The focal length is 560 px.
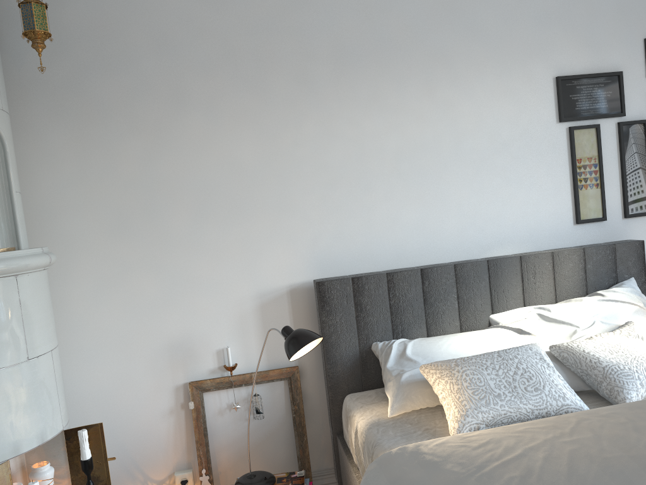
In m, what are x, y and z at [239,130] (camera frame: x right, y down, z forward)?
(-0.40, -0.58, 2.65)

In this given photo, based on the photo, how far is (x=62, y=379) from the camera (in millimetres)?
2249

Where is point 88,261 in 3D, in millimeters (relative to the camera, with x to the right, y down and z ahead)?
(-1082, 41, 2583)

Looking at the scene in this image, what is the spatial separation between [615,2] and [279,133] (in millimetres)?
1878

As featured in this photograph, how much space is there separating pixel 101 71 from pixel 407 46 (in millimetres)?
1449

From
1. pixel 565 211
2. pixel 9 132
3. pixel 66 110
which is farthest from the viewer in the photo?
pixel 565 211

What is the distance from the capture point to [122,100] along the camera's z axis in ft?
8.42

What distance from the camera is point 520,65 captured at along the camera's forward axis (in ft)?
9.30

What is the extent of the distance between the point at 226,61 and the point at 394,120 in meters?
0.85

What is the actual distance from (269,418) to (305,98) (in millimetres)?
1566

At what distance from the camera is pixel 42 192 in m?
2.54

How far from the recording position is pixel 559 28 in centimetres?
286

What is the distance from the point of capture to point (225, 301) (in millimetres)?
2686

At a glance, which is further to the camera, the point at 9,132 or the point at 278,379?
the point at 278,379

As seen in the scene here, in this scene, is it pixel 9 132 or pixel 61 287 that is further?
pixel 61 287

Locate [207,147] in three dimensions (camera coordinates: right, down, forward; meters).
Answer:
(-0.54, -0.50, 2.63)

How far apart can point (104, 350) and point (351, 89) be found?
1.71 metres

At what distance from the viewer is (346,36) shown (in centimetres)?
270

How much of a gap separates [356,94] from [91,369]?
1814 millimetres

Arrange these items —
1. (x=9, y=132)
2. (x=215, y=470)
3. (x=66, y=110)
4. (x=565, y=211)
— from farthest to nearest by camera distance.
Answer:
(x=565, y=211) > (x=215, y=470) > (x=66, y=110) > (x=9, y=132)

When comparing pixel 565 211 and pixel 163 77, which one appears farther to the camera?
pixel 565 211

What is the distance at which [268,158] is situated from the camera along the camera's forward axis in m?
2.68

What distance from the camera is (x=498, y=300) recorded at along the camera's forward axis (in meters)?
2.71
